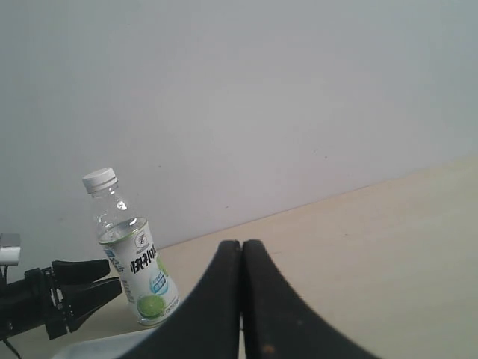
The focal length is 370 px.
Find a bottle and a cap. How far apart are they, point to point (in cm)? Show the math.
Bottle: at (134, 262), depth ≈ 47.0 cm
Cap: at (99, 180), depth ≈ 44.4 cm
Gap in the image plane ≈ 11.0 cm
Depth gap = 47.0 − 44.4 = 2.6 cm
Total distance = √(gap in the image plane² + depth gap²) = √(11.0² + 2.6²) = 11.3 cm
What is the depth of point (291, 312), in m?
0.076
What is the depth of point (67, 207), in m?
0.702
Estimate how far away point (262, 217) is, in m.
0.713
